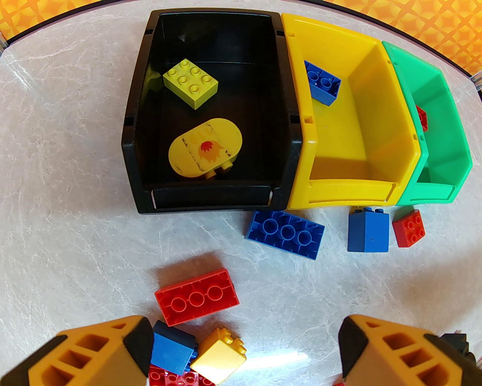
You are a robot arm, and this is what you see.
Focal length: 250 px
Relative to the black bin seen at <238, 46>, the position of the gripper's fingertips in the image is lower.
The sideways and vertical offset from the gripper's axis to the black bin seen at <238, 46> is 1.3 cm right and 12.3 cm up.
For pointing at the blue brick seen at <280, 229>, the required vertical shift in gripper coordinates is down.
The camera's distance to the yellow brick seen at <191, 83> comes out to 21.9 cm.
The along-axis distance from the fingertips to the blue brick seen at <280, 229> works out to 11.3 cm.
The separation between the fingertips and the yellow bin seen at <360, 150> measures 23.7 cm.
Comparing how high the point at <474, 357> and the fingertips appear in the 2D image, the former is lower.
